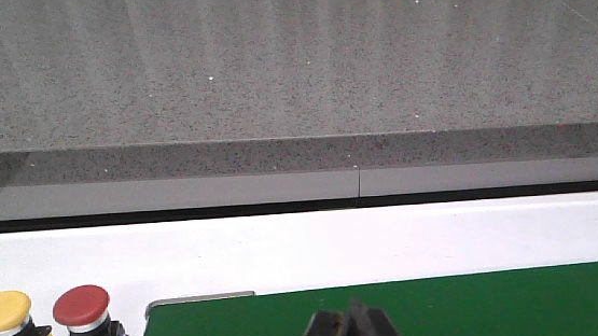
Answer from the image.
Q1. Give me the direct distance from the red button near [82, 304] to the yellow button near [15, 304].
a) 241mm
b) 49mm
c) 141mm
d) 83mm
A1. b

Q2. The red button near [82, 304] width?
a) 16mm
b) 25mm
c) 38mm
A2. c

